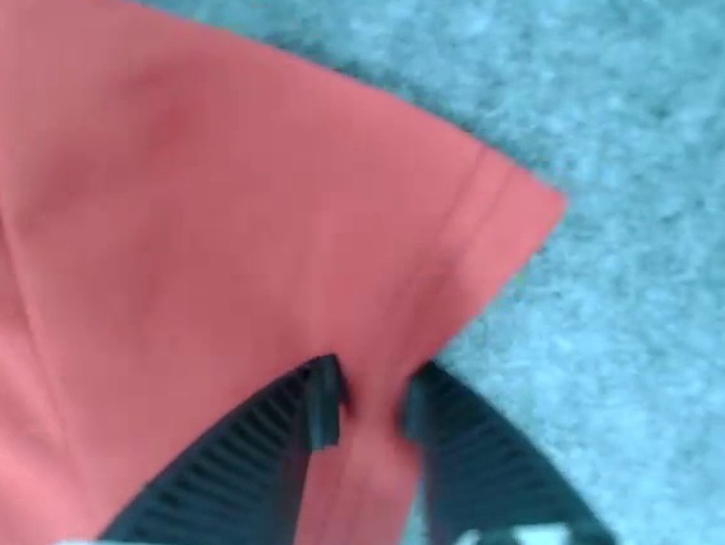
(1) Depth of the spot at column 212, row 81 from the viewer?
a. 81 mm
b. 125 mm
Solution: b. 125 mm
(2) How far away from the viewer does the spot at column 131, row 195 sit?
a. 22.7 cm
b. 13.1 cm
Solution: b. 13.1 cm
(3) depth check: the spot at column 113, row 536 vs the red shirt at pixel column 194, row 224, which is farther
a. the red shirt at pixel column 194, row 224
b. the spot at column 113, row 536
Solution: a. the red shirt at pixel column 194, row 224
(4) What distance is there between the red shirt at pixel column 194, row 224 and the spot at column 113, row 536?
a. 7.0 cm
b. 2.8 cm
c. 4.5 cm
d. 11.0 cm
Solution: a. 7.0 cm
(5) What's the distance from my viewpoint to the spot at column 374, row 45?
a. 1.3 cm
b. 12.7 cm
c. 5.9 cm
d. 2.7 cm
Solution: b. 12.7 cm
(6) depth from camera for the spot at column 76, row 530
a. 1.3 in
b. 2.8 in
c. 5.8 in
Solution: c. 5.8 in
